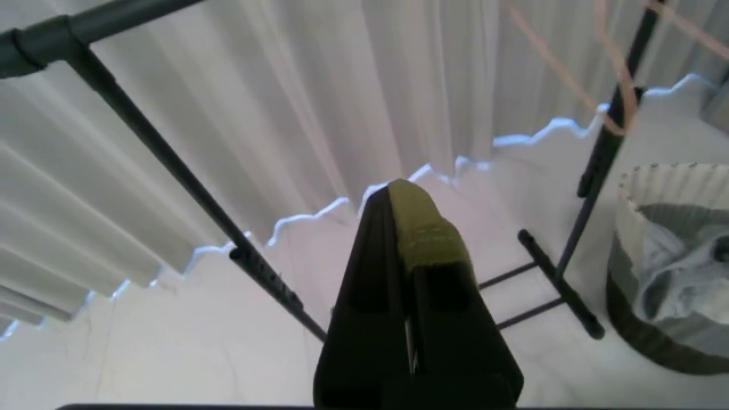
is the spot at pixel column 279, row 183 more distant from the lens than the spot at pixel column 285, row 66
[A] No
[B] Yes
B

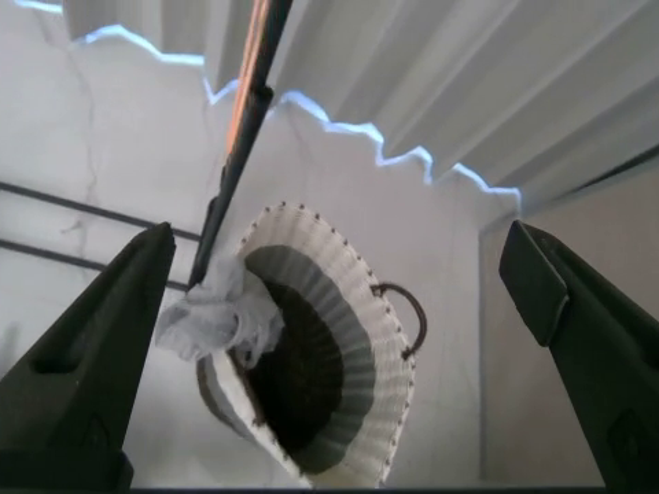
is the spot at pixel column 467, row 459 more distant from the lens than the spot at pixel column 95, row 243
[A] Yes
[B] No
A

